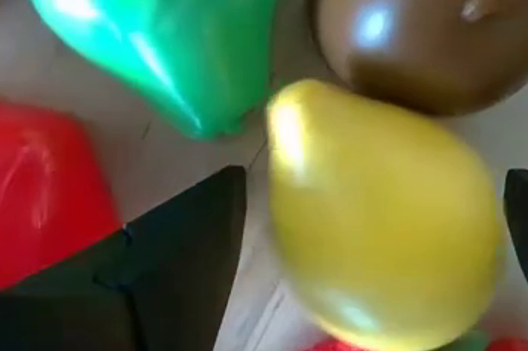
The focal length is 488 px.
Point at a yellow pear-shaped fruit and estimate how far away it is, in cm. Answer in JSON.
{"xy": [380, 213], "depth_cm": 8.0}
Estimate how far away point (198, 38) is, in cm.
8.6
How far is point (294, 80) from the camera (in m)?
0.11
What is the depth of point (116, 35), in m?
0.08
